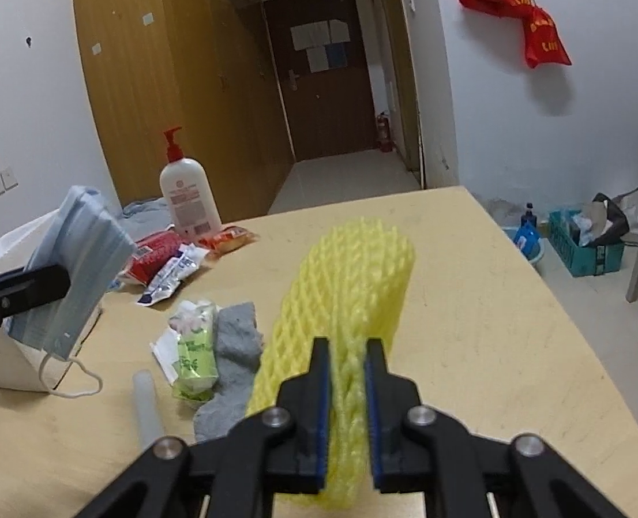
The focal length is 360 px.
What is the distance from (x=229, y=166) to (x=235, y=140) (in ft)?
0.880

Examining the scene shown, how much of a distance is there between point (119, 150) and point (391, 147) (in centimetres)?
296.6

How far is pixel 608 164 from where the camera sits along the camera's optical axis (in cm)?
139.0

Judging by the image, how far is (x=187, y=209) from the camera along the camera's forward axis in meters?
0.541

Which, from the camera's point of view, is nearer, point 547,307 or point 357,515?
point 357,515

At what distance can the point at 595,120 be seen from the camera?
4.259ft

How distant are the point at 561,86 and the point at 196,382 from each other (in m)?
1.847

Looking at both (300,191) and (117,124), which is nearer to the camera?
(117,124)

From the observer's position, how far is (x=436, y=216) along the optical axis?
48.6cm

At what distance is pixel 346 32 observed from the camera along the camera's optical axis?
342.0 centimetres

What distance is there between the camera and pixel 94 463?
0.727 ft

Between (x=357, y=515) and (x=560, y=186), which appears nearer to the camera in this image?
(x=357, y=515)

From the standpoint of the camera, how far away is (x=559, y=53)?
3.634 feet

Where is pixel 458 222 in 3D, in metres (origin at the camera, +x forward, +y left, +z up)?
(0.457, -0.190, 0.050)

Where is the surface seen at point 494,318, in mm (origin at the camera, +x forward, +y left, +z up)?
(287, -156, -54)

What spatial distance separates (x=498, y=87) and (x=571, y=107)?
0.429 meters

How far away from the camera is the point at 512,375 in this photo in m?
0.229

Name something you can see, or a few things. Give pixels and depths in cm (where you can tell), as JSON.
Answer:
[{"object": "grey sock", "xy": [231, 349], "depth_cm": 28.0}, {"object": "lotion bottle", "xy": [187, 194], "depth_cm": 53.0}, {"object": "yellow foam net", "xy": [346, 292]}, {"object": "blue face mask", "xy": [72, 269], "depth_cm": 15.3}, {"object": "green tissue pack", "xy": [193, 349], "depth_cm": 27.2}, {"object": "pale tube", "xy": [147, 404], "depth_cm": 26.8}]
